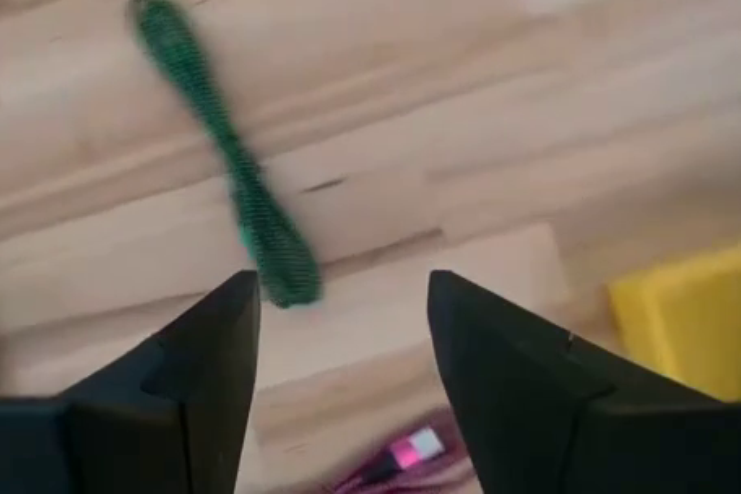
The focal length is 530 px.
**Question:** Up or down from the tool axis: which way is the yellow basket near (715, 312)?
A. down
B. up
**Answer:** A

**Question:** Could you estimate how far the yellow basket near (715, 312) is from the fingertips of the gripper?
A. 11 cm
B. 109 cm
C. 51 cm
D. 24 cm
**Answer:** D

